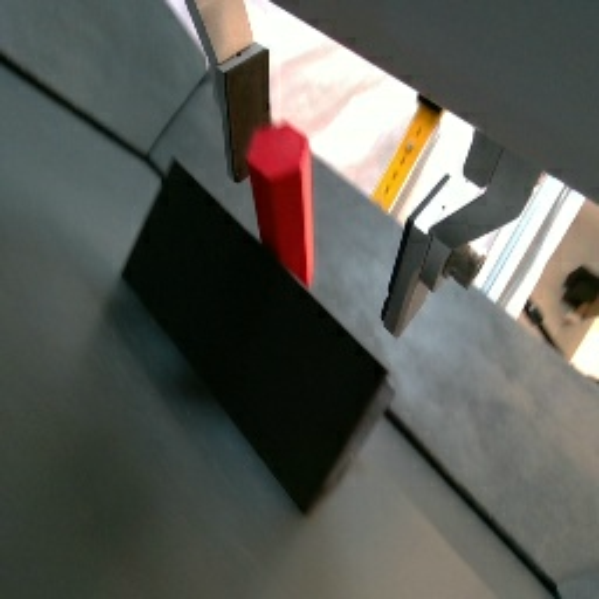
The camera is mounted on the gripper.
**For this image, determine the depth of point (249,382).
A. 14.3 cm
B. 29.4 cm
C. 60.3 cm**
A

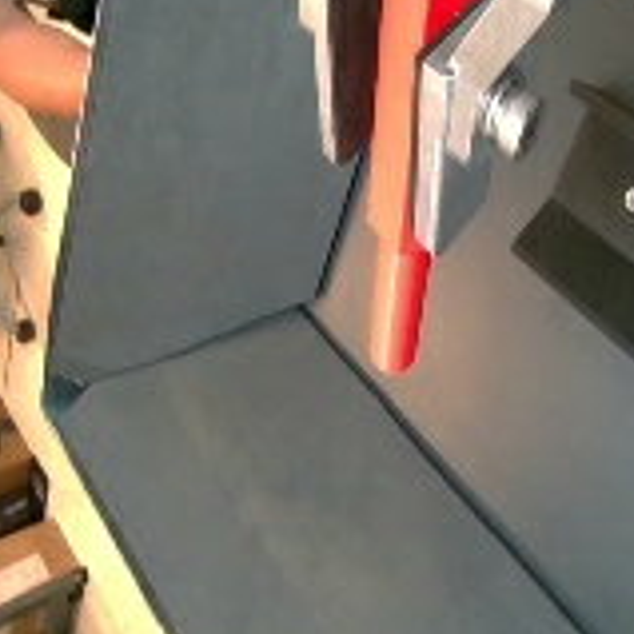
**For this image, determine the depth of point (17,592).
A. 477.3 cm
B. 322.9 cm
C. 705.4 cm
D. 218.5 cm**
D

